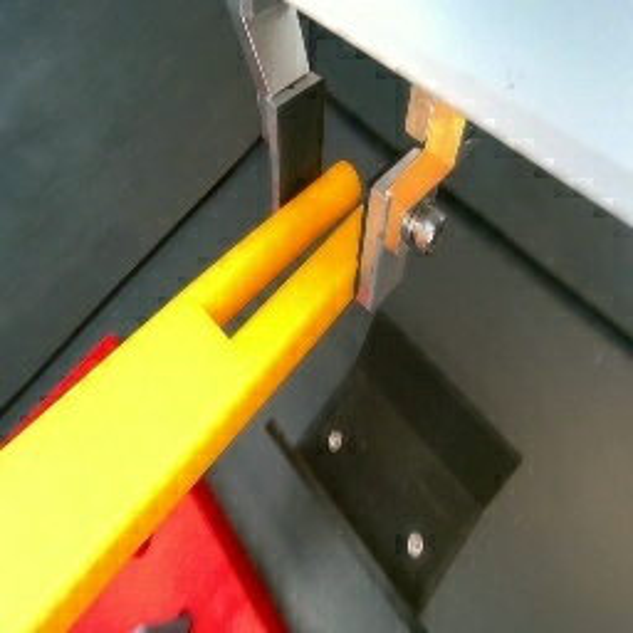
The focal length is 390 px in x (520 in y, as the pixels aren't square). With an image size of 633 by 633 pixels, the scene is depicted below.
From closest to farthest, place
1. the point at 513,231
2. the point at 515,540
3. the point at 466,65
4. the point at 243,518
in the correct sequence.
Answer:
1. the point at 466,65
2. the point at 515,540
3. the point at 243,518
4. the point at 513,231

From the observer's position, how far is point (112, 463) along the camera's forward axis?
0.309 feet

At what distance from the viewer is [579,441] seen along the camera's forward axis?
273 mm

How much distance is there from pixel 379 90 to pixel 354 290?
0.29m

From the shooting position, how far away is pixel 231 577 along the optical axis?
0.23m

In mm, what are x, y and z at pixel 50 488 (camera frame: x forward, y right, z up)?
(90, -60, -30)

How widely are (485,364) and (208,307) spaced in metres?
0.25

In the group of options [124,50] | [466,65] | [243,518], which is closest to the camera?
[466,65]

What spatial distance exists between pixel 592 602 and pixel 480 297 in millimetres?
170

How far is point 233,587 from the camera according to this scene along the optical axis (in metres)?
0.23

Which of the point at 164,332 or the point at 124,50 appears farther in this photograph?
the point at 124,50

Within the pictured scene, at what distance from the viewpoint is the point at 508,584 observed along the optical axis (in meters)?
0.25

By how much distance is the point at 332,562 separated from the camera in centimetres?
27.1

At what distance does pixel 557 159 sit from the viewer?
0.07m

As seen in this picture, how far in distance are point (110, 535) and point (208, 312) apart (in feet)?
0.18

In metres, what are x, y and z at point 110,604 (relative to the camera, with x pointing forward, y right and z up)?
(0.237, -0.123, -0.132)

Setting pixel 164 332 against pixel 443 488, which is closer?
pixel 164 332

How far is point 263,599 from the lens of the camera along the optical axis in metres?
0.25

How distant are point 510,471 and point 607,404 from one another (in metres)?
0.10

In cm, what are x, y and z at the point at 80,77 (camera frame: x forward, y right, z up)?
(33.5, -20.0, 15.8)

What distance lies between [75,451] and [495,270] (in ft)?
1.05

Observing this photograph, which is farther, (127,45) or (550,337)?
(127,45)

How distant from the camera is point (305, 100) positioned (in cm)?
13.7
